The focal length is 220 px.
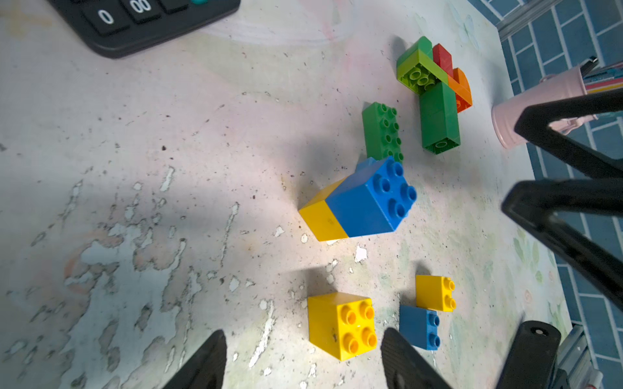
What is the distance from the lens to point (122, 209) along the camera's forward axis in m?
0.124

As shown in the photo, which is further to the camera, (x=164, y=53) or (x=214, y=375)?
(x=164, y=53)

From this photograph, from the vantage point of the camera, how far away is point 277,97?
0.621ft

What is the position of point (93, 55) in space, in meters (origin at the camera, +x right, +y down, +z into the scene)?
(-0.124, -0.085, 0.129)

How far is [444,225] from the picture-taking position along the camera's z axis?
28.8 cm

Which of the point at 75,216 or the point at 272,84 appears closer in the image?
the point at 75,216

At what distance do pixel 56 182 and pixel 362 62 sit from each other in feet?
0.943

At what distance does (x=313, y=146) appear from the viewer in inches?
7.87

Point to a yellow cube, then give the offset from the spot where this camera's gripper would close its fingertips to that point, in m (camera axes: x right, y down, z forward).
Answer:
[340, 325], offset (0.023, 0.019, 0.043)

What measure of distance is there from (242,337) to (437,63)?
0.375 metres

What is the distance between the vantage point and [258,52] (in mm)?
187

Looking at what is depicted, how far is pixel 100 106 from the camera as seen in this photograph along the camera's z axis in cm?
12.6

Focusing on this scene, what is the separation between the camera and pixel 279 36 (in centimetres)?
20.2

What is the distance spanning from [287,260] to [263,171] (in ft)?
0.221

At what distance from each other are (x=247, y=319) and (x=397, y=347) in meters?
0.102

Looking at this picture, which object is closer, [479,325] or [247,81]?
[247,81]

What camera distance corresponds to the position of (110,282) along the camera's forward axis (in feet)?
0.383

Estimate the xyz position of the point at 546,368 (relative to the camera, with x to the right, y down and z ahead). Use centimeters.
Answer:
(32.3, 19.6, 28.7)
